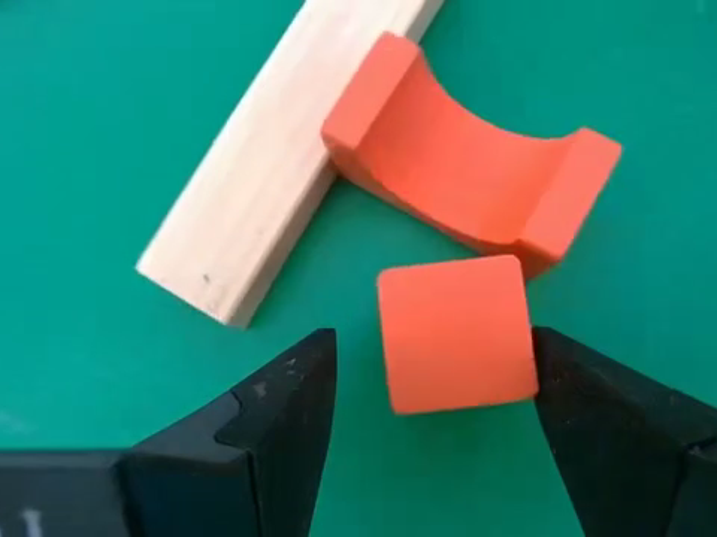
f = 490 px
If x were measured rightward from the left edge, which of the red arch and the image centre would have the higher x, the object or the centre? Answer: The object.
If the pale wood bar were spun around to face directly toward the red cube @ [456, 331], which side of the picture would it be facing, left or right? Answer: Right.
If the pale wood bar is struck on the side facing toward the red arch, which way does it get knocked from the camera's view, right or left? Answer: Left.
